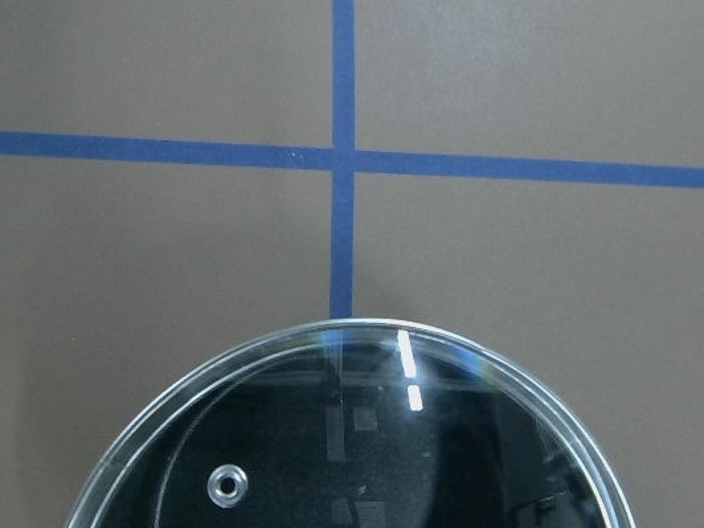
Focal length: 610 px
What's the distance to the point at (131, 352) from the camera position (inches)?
10.2 inches
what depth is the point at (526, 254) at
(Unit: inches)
11.3 inches
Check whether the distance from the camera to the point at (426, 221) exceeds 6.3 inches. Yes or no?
Yes
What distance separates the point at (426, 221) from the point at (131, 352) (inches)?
5.6 inches
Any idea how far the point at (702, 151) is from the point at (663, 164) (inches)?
0.8 inches
